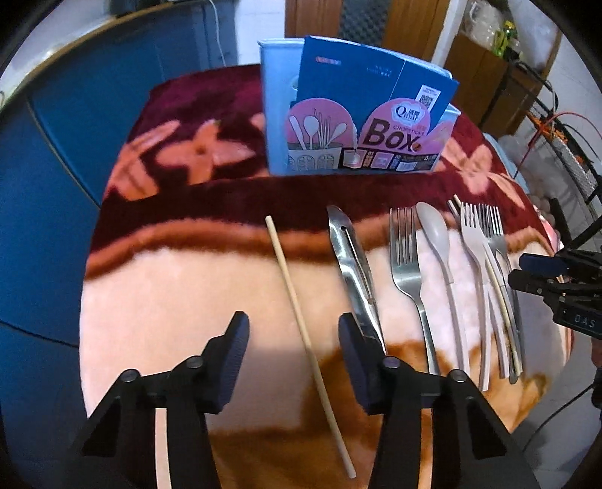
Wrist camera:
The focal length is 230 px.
- What's the depth of the blanket-covered table at (188, 286) in this frame?
- 14.7 centimeters
- What depth would a depth sensor at the camera report for the surface at (285, 399)?
- 12.0 centimeters
- how far between the surface at (481, 359) and the blanket-covered table at (188, 286)
- 23.1 centimeters
- Looking at this photo, is the surface at (273, 274) or the surface at (403, 213) farther from where the picture was taken?
- the surface at (403, 213)
- what depth is the surface at (145, 246) at
- 15.7 centimeters
- Find the depth of the surface at (359, 128).
- 15.0 centimeters
- dist the surface at (285, 399) to the surface at (273, 274)?
- 8.1 centimeters
- what depth is the surface at (406, 131) at
- 15.3 centimeters
